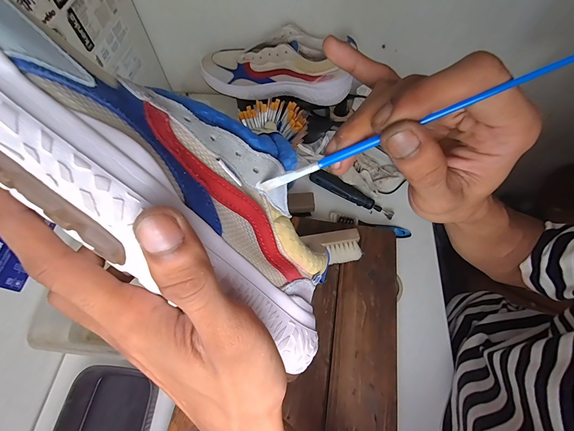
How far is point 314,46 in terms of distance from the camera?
542 millimetres

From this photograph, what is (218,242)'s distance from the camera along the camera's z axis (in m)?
0.142

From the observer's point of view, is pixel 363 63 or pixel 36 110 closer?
pixel 36 110

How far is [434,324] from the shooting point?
0.458m

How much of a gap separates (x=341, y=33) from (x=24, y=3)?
19.49 inches

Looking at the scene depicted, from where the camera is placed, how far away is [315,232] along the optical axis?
443 mm

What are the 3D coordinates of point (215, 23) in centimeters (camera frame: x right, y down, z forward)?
(-14.5, -39.3, 57.4)

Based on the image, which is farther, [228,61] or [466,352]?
[228,61]

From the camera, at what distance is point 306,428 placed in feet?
1.191

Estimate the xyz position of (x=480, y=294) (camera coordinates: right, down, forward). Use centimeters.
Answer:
(36.8, 14.9, 53.2)

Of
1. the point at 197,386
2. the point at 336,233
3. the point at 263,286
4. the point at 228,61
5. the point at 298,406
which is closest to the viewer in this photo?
the point at 197,386

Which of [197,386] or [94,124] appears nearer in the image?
[94,124]

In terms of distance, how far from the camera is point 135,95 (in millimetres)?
133

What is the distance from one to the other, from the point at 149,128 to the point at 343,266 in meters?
0.379

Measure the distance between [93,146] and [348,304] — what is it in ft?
1.294

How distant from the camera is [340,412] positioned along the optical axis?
1.189ft

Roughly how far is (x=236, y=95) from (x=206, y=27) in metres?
0.165

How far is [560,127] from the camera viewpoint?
0.771 meters

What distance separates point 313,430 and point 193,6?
2.439 ft

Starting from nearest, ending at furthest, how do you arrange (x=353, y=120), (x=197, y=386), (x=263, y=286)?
(x=197, y=386), (x=353, y=120), (x=263, y=286)

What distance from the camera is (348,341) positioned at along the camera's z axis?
39.9 centimetres

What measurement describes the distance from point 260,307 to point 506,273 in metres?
0.345

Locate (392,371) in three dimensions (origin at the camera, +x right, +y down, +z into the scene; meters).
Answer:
(0.145, 0.214, 0.386)
